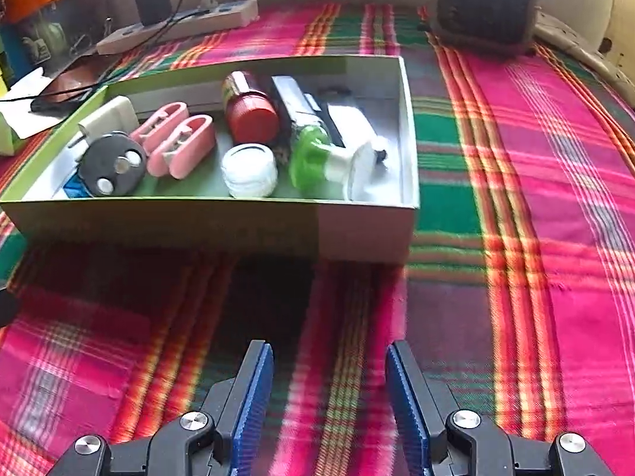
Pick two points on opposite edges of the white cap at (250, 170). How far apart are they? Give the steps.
Actual span ≈ 2.7 cm
Opposite edges: (222, 175), (276, 167)
Span in the image = sqrt((276 - 222)^2 + (175 - 167)^2) = 55 px
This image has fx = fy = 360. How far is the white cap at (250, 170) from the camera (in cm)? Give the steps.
Depth = focal length * actual span / span in the image = 360 * 2.7 / 55 = 17.7 cm
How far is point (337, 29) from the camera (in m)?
0.362
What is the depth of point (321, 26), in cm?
37.3
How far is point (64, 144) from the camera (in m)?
0.208
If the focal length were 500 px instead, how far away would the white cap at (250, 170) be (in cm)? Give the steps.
Depth = focal length * actual span / span in the image = 500 * 2.7 / 55 = 24.5 cm
